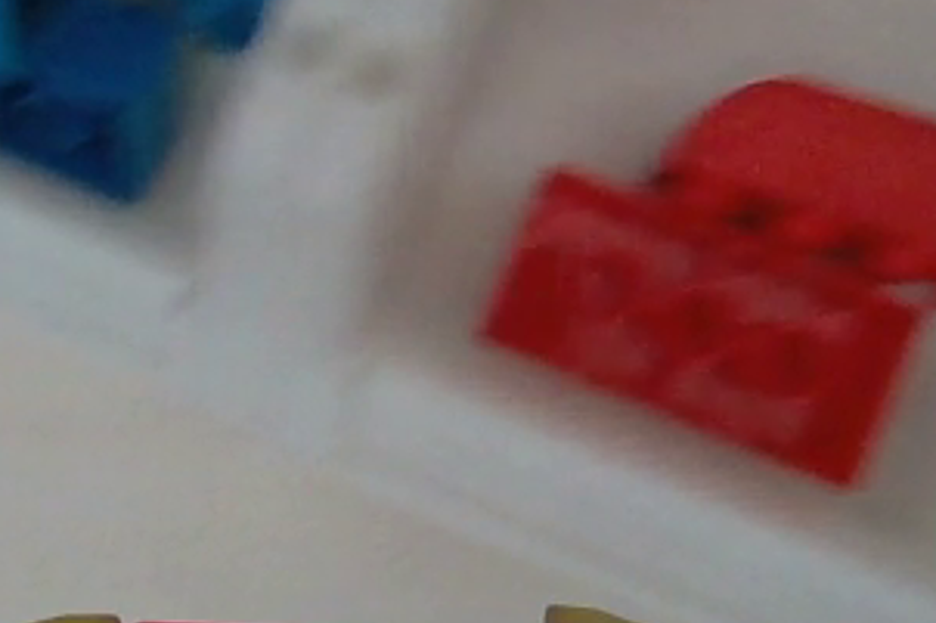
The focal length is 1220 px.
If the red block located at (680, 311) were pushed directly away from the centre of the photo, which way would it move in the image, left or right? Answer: Right
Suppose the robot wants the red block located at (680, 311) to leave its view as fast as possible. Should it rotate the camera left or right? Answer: Left
